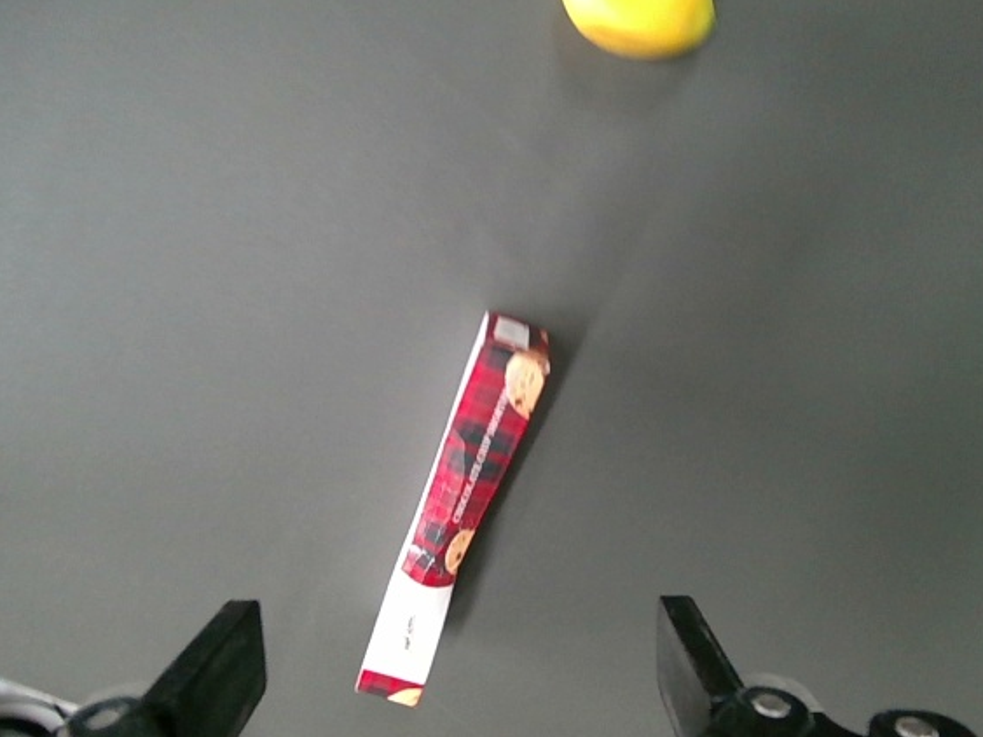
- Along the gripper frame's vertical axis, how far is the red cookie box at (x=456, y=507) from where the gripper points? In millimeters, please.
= down 55
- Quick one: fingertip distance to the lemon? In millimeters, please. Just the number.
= 326
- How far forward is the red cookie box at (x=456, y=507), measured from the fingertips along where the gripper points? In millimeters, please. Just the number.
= 218
